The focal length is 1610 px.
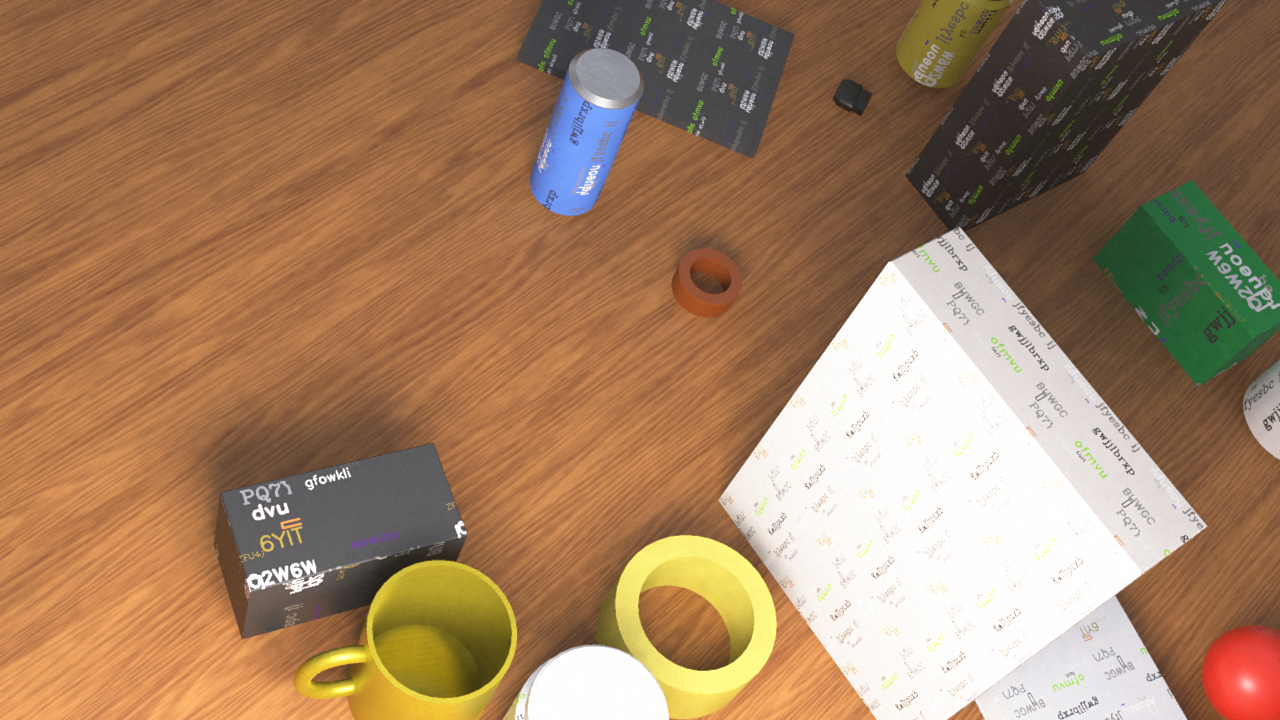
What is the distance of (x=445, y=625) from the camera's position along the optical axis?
3.243 feet

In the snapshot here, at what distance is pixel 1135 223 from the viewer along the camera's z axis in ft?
4.137

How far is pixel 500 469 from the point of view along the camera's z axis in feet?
3.504

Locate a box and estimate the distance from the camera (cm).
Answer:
(949,489), 89.2 cm

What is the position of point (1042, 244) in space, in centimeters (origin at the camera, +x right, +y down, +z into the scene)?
(32.7, -9.4, 130.6)

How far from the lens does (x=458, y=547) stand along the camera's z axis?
966 mm

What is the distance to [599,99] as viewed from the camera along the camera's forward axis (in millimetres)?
1078

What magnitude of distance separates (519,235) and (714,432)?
0.203 metres

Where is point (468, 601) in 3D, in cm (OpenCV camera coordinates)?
(-10.1, 14.3, 94.9)

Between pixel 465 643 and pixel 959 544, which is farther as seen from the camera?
pixel 465 643

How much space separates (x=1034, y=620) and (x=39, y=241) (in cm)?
67.6

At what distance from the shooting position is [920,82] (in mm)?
1354

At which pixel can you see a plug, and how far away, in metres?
[851,97], 1.317 metres

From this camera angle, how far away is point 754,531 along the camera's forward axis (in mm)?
1078

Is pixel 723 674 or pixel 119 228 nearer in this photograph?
pixel 723 674

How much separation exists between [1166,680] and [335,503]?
595 mm

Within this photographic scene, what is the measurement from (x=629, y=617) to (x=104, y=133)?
50.1 cm

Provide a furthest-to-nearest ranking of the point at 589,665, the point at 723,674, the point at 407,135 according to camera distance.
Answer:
the point at 407,135, the point at 723,674, the point at 589,665

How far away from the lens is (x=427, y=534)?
946mm
